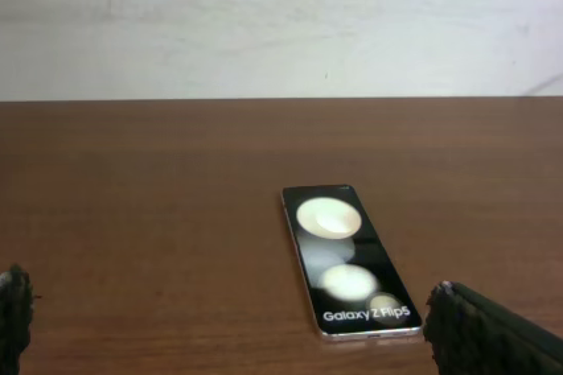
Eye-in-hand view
**How far left/right, up/down and in/out from the fingertips is the phone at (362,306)? (Unit: m)**
0.087 right, then 0.157 down, then 0.149 forward

